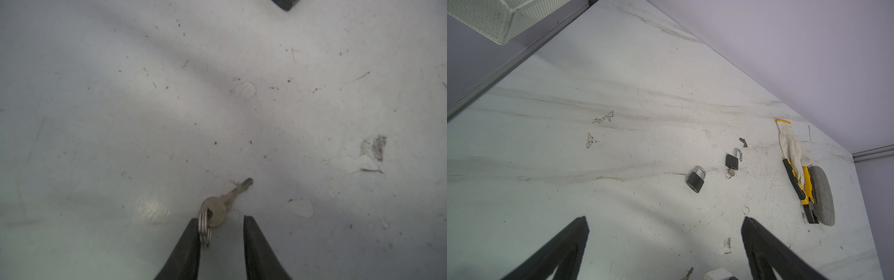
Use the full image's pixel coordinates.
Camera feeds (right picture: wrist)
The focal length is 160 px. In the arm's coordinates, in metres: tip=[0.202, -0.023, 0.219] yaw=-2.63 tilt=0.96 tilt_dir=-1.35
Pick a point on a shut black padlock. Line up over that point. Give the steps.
Shut black padlock: at (695, 179)
Going straight down, the gripper lands at: (618, 221)
Offset right in the picture ~ 0.150 m
Offset up in the picture ~ 0.073 m
Picture right, in the arm's axes = (cos(yaw), sin(yaw)) = (cos(-2.63), sin(-2.63)) = (-0.872, -0.490)
Picture up, in the arm's axes = (-sin(yaw), cos(yaw)) = (0.490, -0.872)
Move = offset right * picture right + offset up * picture up = 0.150 * (-0.872, -0.490) + 0.073 * (0.490, -0.872) = (-0.095, -0.137) m
Goal = tip + move = (0.202, -0.023) + (-0.095, -0.137) = (0.107, -0.160) m
Distance to move = sqrt((-0.095)**2 + (-0.137)**2) = 0.167 m
Already lined up (within 0.02 m)? 0.167 >= 0.02, so no
